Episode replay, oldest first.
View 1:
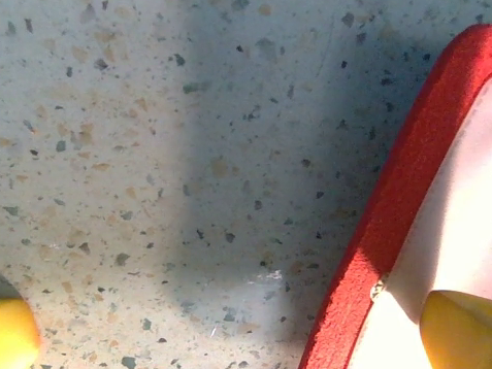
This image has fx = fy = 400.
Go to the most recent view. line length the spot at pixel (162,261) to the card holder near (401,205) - 52 mm
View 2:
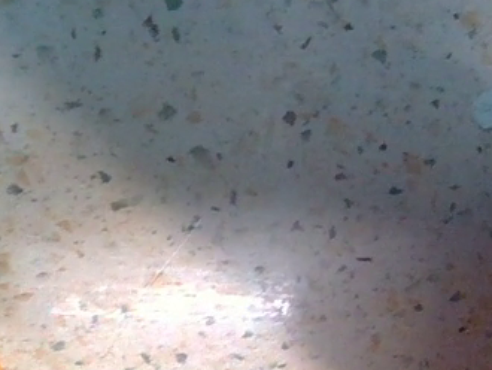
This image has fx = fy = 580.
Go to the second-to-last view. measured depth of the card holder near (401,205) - 86 mm
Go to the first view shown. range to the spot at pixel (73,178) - 79 mm
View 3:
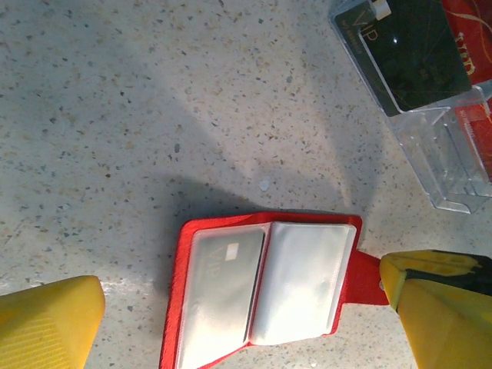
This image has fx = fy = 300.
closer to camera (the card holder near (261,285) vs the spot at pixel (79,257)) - The spot at pixel (79,257)
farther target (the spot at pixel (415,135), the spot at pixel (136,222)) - The spot at pixel (415,135)
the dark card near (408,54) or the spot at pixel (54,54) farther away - The dark card near (408,54)
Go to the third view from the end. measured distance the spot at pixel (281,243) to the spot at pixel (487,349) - 43 mm
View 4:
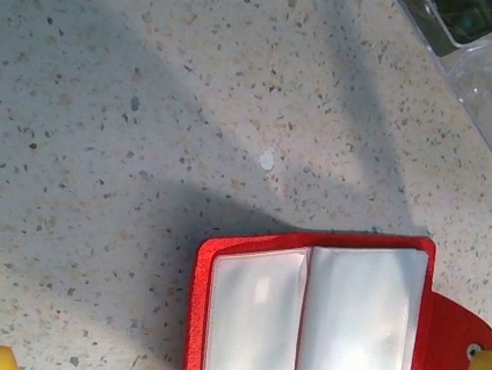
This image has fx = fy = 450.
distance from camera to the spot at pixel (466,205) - 265 mm
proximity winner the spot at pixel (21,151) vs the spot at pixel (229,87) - The spot at pixel (21,151)
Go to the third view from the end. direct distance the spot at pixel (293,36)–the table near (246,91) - 12 mm
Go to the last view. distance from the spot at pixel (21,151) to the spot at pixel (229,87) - 87 mm
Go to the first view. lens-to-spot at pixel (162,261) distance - 90 mm
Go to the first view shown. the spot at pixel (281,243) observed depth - 94 mm
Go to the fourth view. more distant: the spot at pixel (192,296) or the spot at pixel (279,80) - The spot at pixel (279,80)
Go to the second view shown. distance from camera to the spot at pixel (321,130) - 106 mm
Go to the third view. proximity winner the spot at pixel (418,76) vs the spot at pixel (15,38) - The spot at pixel (15,38)
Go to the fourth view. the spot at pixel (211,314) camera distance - 172 mm
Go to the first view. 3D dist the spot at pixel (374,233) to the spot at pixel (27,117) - 74 mm
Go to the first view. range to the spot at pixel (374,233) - 87 mm
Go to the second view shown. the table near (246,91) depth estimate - 101 mm
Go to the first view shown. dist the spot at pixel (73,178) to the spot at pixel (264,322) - 57 mm
